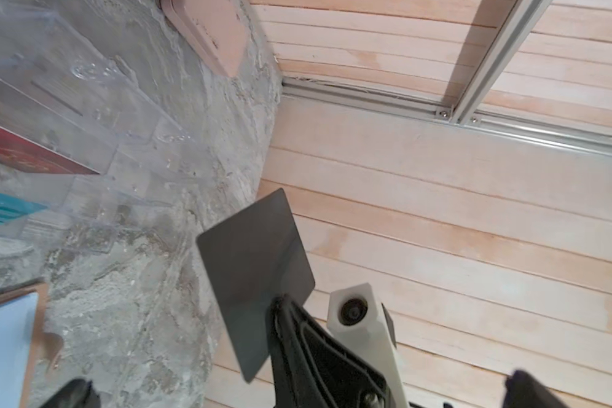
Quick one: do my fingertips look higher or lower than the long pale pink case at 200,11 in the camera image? lower
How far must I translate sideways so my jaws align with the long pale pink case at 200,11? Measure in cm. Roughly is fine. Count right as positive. -10
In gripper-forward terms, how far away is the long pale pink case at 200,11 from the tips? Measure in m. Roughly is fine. 0.38
